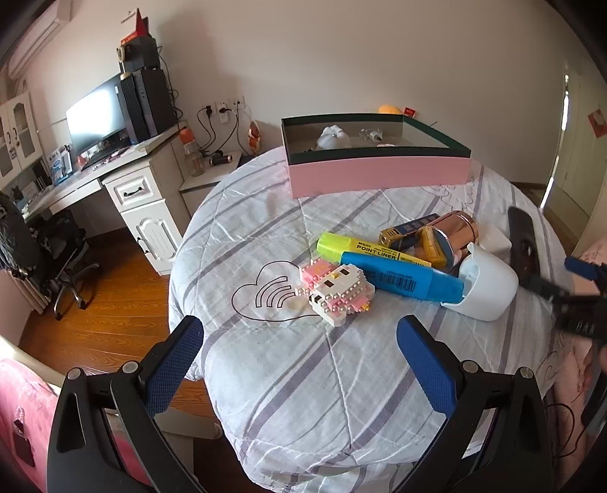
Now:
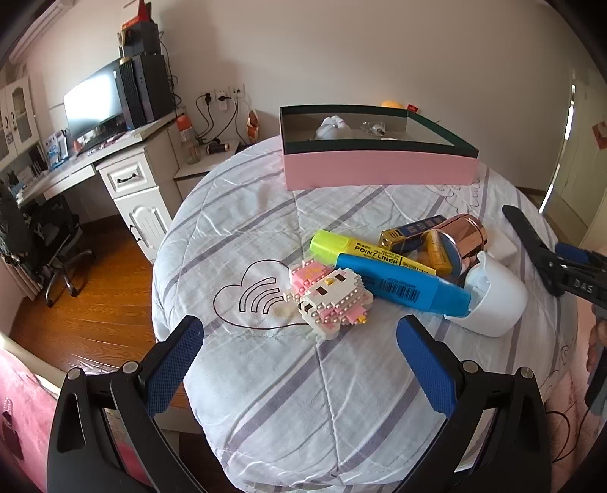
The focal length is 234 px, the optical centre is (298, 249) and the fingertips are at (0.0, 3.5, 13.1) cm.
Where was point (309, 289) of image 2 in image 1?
[318, 283]
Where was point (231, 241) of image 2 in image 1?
[245, 246]
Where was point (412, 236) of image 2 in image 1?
[408, 234]
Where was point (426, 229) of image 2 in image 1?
[421, 226]
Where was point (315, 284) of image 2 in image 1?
[323, 279]
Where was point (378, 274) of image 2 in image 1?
[378, 268]
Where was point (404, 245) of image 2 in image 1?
[402, 242]
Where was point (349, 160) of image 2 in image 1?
[349, 168]
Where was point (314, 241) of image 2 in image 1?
[320, 243]
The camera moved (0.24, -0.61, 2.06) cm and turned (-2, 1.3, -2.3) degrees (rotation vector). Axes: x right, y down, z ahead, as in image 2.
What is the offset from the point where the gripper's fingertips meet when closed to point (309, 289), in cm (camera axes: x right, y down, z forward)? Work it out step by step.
Match in image 1: (318, 283)
Lens distortion: small
With the camera's turn undone = (318, 283) rotated by (2, -1.3, 2.3) degrees = (311, 275)
Parallax in y = 275 - 289 = -14 px
Pixels from centre = 275 - 249 = 26 px
Depth = (focal length × move down - pixels from centre × move ahead) / parallax = (234 × (-0.61) - 26 × 2.06) / (-14) = (-142.74 - 53.56) / (-14) = -196.3 / (-14) = 14.0 cm
Right of the camera = (x - centre x) × depth / focal length = (309 - 298) × 14.0 / 234 = 0.7 cm
Down from the camera = (y - centre y) × depth / focal length = (289 - 249) × 14.0 / 234 = 2.4 cm
Offset = (right, down, depth) - fingertips = (0.7, 2.4, 14.0) - (0.0, 3.5, 13.1) = (0.7, -1.1, 0.9) cm
Is that point where the fingertips would close? maybe
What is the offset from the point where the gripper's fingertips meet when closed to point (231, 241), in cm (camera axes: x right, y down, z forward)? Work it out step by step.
Match in image 1: (245, 246)
Lens distortion: small
With the camera's turn undone = (245, 246) rotated by (2, -1.3, 2.3) degrees = (240, 236)
Parallax in x = 240 - 231 = 9 px, too small to triangulate
Estimated depth ≈ 20.3 cm
Right of the camera = (x - centre x) × depth / focal length = (231 - 298) × 20.3 / 234 = -5.8 cm
Down from the camera = (y - centre y) × depth / focal length = (241 - 249) × 20.3 / 234 = -0.7 cm
Offset = (right, down, depth) - fingertips = (-5.8, -0.7, 20.3) - (0.0, 3.5, 13.1) = (-5.8, -4.2, 7.2) cm
Is that point where the fingertips would close? no
